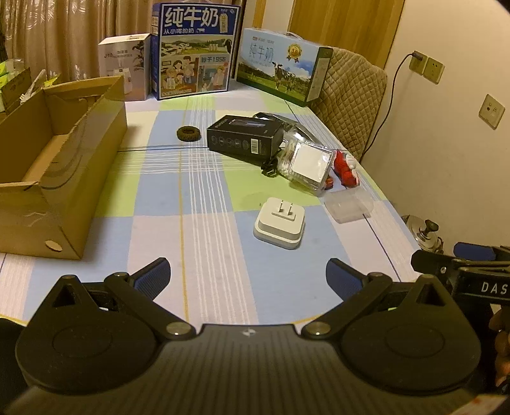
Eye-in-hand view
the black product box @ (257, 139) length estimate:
5.5 in.
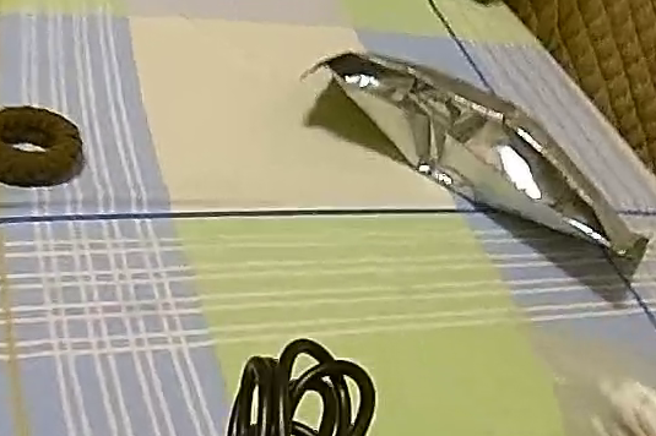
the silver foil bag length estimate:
6.7 in.
